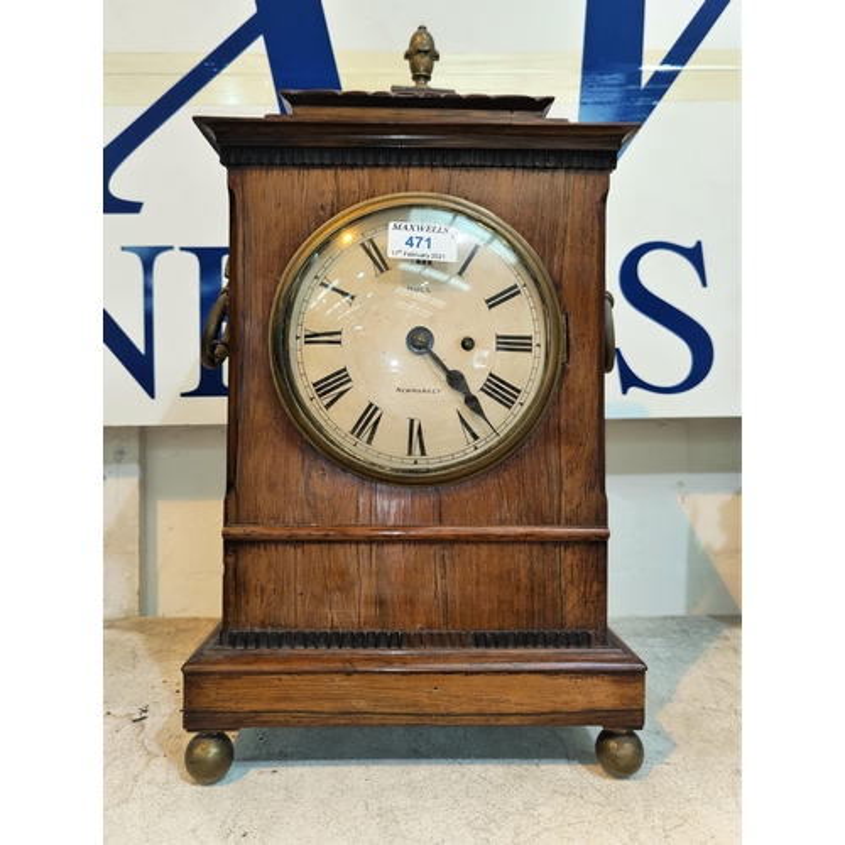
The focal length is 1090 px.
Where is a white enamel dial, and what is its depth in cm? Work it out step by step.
Position in the image: (416, 338)
Edges: (274, 301), (555, 376)
Apparent size = √((555 - 274)² + (376 - 301)²) = 291 px
Actual size ≈ 18.3 cm
Distance = focal length × actual size / apparent size = 1090 × 18.3 / 291 = 68.5 cm
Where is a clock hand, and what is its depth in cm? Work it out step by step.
Position in the image: (452, 376)
Edges: (411, 330), (497, 433)
Apparent size = √((497 - 411)² + (433 - 330)²) = 134 px
Actual size ≈ 8.4 cm
Distance = focal length × actual size / apparent size = 1090 × 8.4 / 134 = 68.3 cm
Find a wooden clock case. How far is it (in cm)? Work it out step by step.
Position in the image: (416, 548)
Edges: (411, 720), (421, 97)
Apparent size = √((421 - 411)² + (720 - 97)²) = 623 px
Actual size ≈ 39.5 cm
Distance = focal length × actual size / apparent size = 1090 × 39.5 / 623 = 69.1 cm
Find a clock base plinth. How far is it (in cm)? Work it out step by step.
Position in the image: (413, 683)
Edges: (186, 683), (643, 686)
Apparent size = √((643 - 186)² + (686 - 683)²) = 457 px
Actual size ≈ 28.2 cm
Distance = focal length × actual size / apparent size = 1090 × 28.2 / 457 = 67.3 cm
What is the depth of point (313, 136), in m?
0.68
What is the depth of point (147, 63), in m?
0.94
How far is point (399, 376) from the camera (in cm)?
68.4
